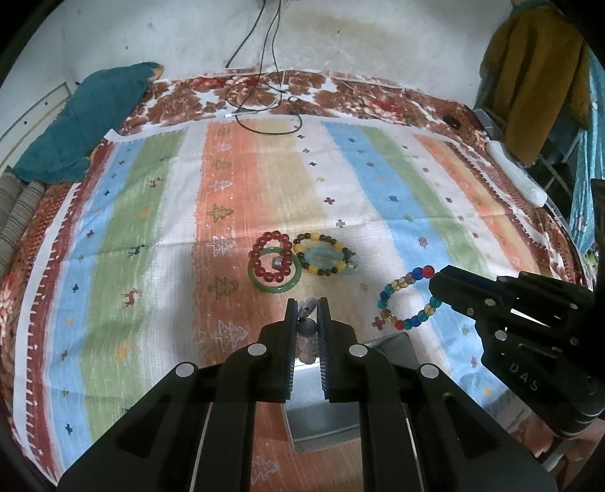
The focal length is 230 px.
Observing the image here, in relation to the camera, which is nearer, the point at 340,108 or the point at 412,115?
the point at 340,108

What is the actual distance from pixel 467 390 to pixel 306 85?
38.15 inches

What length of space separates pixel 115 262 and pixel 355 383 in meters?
0.373

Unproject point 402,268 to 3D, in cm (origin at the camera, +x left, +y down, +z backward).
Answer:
(-15.2, 3.0, -34.4)

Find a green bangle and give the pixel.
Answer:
(275, 282)

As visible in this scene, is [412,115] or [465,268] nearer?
[465,268]

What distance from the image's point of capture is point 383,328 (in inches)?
11.21

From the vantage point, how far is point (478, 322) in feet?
0.328

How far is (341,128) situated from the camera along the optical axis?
59.9 cm

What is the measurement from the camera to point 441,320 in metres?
0.294

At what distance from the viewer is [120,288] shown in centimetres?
25.0

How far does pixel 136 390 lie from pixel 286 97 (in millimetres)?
838

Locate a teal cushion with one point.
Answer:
(83, 117)

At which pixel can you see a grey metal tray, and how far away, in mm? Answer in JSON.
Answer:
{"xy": [321, 424], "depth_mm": 203}

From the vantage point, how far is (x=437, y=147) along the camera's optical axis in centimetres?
67.0

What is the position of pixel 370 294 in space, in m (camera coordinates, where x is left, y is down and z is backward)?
(-0.089, 0.063, -0.312)

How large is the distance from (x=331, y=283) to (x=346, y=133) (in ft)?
1.513

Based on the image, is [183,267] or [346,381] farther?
[183,267]

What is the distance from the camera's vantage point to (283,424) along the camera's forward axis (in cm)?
19.8

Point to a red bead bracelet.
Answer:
[273,257]

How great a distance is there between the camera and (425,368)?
0.062 m
